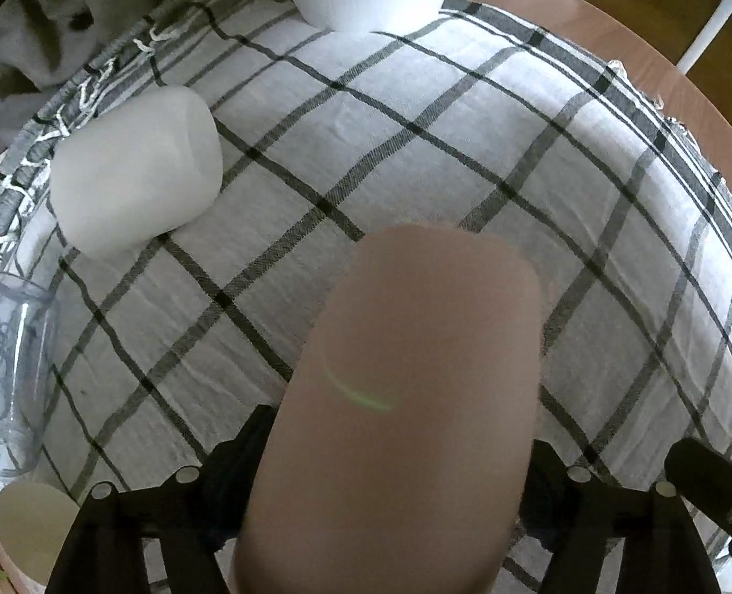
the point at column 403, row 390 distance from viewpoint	7.0 cm
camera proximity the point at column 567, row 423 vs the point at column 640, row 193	The point at column 567, row 423
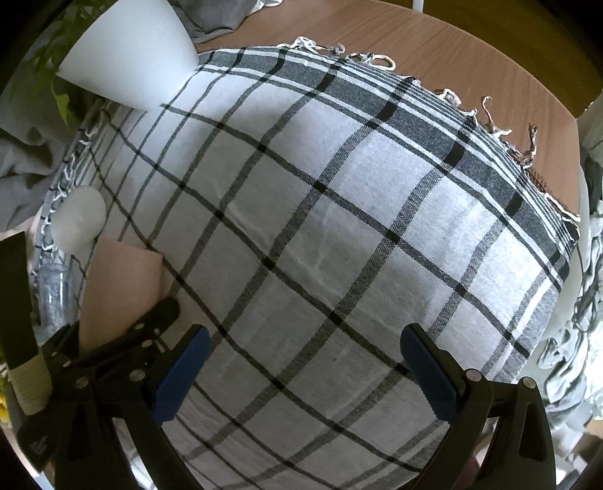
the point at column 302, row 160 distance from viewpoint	14.5 cm
